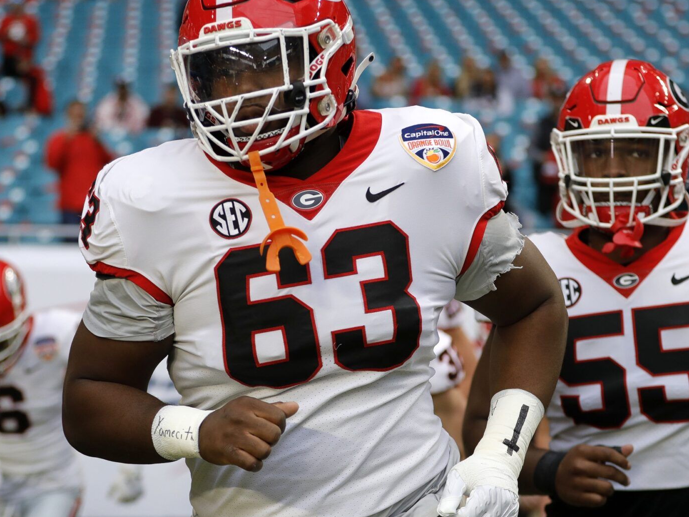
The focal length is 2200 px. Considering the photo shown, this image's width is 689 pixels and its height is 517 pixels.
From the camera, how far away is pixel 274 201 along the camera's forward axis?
4.08 meters

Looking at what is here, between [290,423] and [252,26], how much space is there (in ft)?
2.43

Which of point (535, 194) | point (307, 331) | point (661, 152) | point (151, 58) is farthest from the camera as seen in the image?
point (151, 58)

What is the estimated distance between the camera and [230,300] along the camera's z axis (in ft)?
13.4

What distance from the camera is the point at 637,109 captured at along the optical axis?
18.3ft

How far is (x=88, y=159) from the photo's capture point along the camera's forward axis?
15737 mm

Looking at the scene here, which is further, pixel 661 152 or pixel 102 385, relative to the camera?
pixel 661 152

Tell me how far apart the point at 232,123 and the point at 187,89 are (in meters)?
0.30

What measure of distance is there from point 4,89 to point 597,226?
669 inches

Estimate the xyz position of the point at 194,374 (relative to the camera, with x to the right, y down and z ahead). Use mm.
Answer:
(-287, 223, 4223)

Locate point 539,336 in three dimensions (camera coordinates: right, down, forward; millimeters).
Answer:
(410, 163, 4610)

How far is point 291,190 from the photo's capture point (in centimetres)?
420

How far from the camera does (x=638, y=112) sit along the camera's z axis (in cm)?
558

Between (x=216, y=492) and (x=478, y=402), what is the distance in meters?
1.39

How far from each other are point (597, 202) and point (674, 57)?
70.1ft

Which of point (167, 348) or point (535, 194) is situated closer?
point (167, 348)

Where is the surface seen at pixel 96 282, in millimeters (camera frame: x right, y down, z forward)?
(-462, 45, 4097)

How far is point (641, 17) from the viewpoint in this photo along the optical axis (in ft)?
95.1

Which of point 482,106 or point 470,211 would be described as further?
point 482,106

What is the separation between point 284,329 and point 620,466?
55.5 inches

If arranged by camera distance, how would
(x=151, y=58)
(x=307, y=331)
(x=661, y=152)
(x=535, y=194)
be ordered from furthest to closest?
(x=151, y=58) > (x=535, y=194) > (x=661, y=152) > (x=307, y=331)

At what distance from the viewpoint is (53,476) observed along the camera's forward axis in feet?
33.0

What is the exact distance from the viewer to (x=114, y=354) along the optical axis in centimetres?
415
